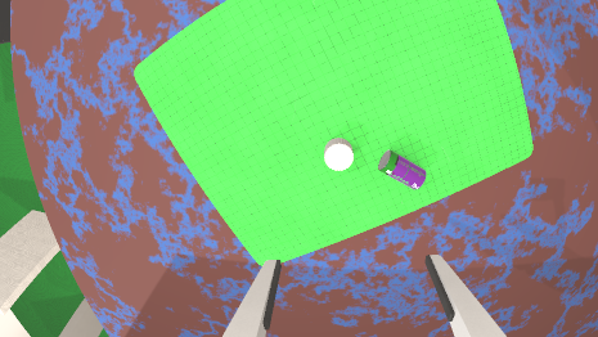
lateral correction for the spot at pixel (103, 174) ... left
Euclidean distance to the battery from fingertips (centimetres) ... 20
range to the cap (centimetres) ... 31
jaw tips to the spot at pixel (103, 174) forward along the gripper's pointing direction (centimetres) ... 21
fingertip-to-spot at pixel (394, 148) lateral offset (centimetres) ... 6 right
left or right from the fingertips to the spot at pixel (506, 151) ... right
